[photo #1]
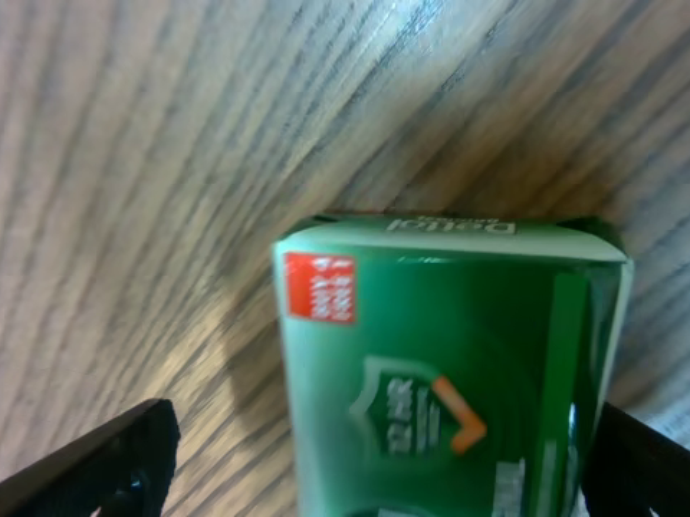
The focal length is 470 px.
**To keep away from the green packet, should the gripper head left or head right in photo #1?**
Left

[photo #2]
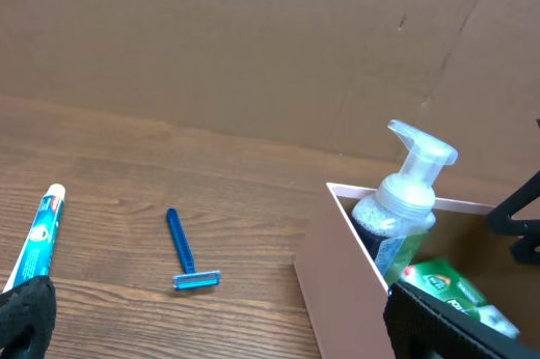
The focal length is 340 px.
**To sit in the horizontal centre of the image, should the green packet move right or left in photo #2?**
Left

